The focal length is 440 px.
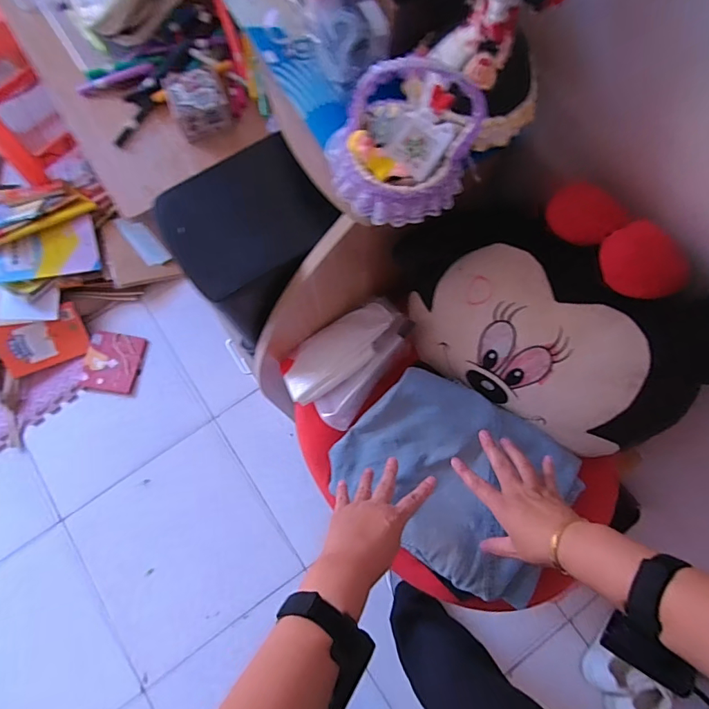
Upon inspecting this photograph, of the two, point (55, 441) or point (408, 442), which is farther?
point (55, 441)

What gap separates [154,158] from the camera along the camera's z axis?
28.82 inches

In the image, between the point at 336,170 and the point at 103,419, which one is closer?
the point at 336,170

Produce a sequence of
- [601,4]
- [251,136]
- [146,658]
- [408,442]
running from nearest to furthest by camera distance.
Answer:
[601,4], [408,442], [251,136], [146,658]

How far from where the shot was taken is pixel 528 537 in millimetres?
488

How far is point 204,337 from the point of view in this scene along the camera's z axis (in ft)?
4.781

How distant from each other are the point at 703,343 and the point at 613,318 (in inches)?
4.75

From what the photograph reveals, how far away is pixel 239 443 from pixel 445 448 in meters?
0.909

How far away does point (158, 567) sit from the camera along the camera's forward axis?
1321mm

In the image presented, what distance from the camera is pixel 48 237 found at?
1.411 metres

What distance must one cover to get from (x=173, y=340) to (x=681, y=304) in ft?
4.452

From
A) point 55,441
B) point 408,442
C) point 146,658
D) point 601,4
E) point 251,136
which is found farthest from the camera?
point 55,441

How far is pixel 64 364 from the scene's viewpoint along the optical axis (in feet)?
4.725

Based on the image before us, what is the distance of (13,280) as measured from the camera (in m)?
1.345

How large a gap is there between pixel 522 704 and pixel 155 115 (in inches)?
42.44

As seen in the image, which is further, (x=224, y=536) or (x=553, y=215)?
(x=224, y=536)

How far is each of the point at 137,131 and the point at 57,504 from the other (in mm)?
1202

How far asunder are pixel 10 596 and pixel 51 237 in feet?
3.660

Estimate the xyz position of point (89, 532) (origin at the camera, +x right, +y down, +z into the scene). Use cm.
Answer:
(-77.3, 51.9, 129.8)

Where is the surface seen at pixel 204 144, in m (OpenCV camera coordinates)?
(-0.249, -0.349, 0.738)

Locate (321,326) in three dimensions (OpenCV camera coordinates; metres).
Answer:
(-0.055, -0.047, 0.743)

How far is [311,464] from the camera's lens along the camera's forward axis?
783 millimetres

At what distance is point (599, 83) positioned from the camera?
504mm
